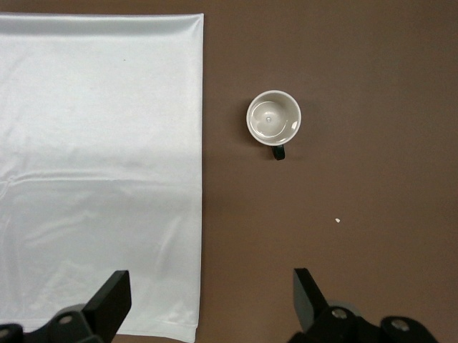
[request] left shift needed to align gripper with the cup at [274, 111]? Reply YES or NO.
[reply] NO
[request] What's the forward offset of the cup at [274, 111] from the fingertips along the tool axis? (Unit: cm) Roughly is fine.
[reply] 41 cm
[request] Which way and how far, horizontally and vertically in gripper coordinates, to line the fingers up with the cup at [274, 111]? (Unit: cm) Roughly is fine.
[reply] 10 cm right and 14 cm up
